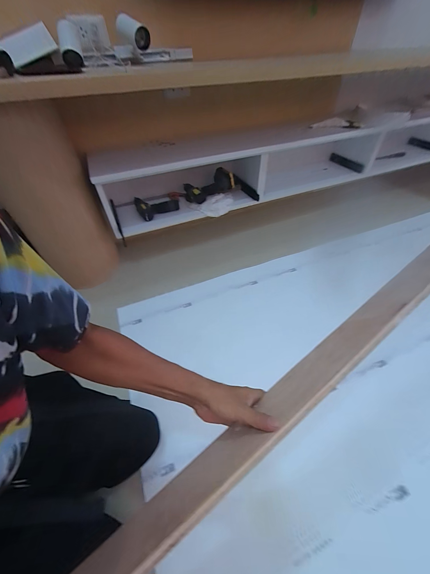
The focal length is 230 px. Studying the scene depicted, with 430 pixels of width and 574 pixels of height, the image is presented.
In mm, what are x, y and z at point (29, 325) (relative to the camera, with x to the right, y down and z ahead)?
(-194, 41, 242)

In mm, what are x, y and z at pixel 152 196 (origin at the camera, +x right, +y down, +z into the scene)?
(-320, -461, 1182)

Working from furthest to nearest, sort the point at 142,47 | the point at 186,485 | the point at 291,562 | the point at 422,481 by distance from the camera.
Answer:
the point at 142,47 > the point at 422,481 > the point at 291,562 > the point at 186,485

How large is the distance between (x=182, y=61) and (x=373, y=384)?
132.1 cm

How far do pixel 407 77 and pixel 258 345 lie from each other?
1.494 metres

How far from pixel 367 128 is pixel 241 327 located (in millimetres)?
1130

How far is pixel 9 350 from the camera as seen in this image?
0.234m

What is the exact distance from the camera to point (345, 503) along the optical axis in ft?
1.807

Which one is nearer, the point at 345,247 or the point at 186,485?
the point at 186,485

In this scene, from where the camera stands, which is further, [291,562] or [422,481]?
[422,481]

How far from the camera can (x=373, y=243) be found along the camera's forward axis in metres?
1.262

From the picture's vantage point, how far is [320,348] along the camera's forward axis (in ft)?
1.420

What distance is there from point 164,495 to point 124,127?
3.682 ft

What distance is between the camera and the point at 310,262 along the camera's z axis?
1.152m

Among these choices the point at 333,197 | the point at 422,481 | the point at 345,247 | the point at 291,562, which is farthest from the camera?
the point at 333,197

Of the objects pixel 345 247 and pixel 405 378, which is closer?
pixel 405 378

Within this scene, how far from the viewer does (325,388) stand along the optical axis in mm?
355

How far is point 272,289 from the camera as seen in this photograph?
1.046 meters

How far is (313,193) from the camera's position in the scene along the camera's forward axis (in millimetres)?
1544

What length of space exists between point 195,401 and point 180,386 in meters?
0.034

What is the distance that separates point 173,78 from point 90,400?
31.63 inches

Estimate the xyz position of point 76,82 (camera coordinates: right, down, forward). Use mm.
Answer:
(-350, -517, 584)

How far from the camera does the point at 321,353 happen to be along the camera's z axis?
0.421 metres
